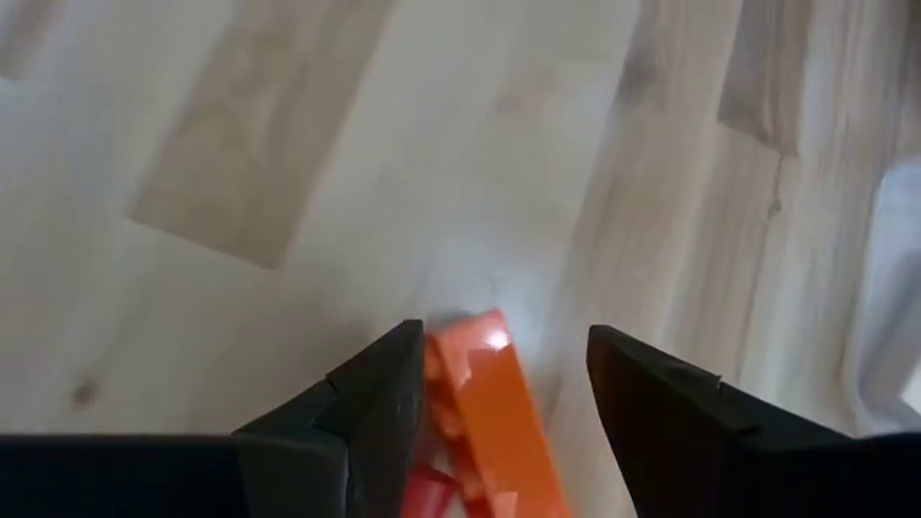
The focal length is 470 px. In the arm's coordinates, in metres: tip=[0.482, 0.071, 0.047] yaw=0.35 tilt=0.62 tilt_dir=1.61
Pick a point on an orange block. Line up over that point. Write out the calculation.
Orange block: at (488, 419)
Going straight down, the gripper lands at: (495, 343)
Offset right in the image ~ -0.001 m
Offset up in the image ~ -0.019 m
Image right, in the arm's axes = (cos(yaw), sin(yaw)) = (cos(0.35), sin(0.35)) = (0.939, 0.343)
Image up, in the arm's axes = (-sin(yaw), cos(yaw)) = (-0.343, 0.939)
Move = offset right * image right + offset up * image up = -0.001 * (0.939, 0.343) + (-0.019) * (-0.343, 0.939) = (0.006, -0.018) m
Target = tip + move = (0.482, 0.071) + (0.006, -0.018) = (0.488, 0.053) m
Distance to move = sqrt(0.006**2 + (-0.018)**2) = 0.019 m
Lined up before the move (within 0.02 m)? 0.019 < 0.02, so yes
